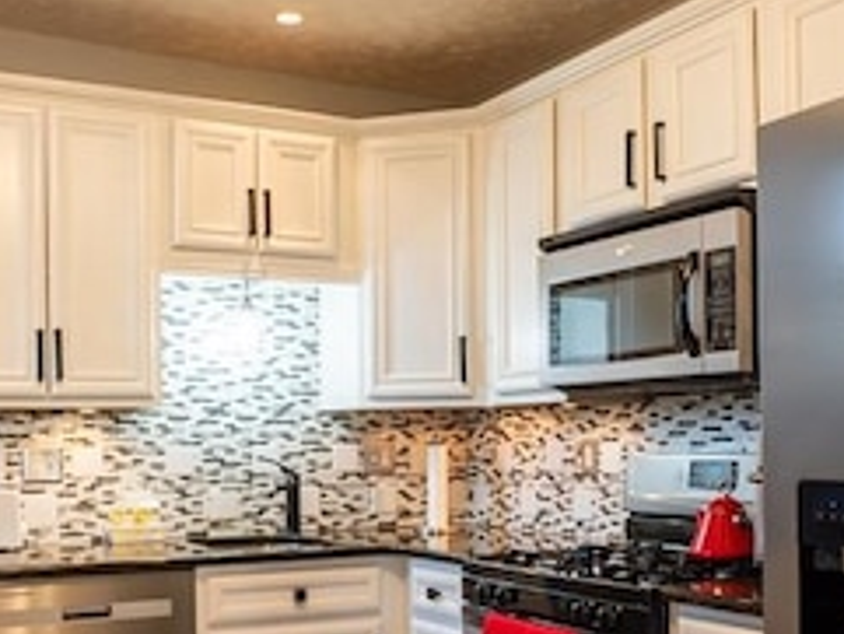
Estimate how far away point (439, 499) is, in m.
3.752
